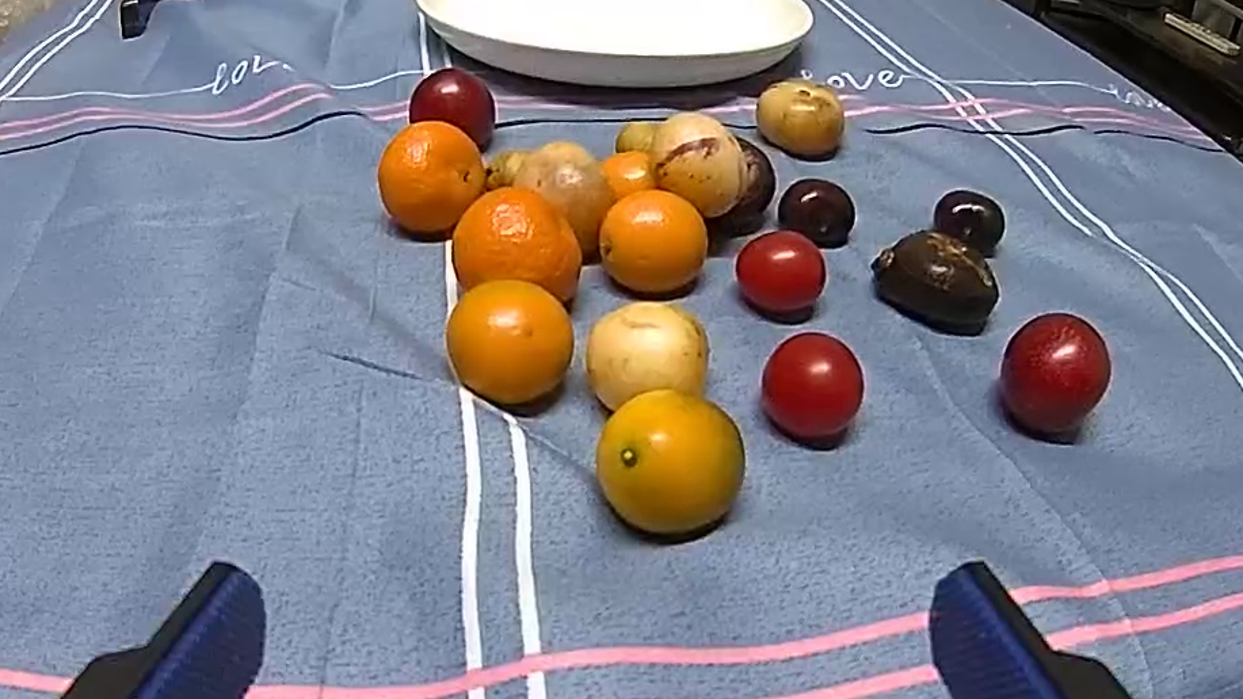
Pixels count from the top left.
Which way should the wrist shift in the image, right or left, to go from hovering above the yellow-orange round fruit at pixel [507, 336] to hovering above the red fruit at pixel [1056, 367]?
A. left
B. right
B

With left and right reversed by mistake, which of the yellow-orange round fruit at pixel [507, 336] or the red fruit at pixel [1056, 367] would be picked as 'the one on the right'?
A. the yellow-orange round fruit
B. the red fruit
A

